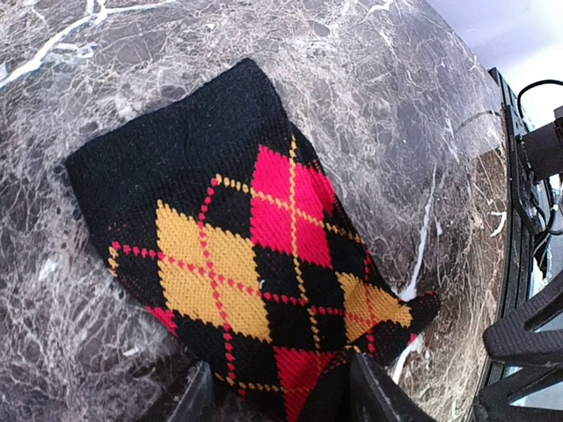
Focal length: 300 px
So how far is pixel (398, 78) from the marble bench at (422, 114)? (in centimeters) Round it. Don't use digits.
Three centimetres
Which sits in front relative to the camera, pixel (432, 176) or pixel (525, 304)?
Pixel (525, 304)
Estimate how far from the lens pixel (240, 388) is. (in centimeters) Round it. Don't use digits.
Ten centimetres
Which object lies further away from the lens, pixel (22, 120) or pixel (466, 229)?
Pixel (466, 229)
How far off is the marble bench at (422, 114) from whoever took this picture? (in centimeters) Round it. Don't use digits.
Twenty centimetres
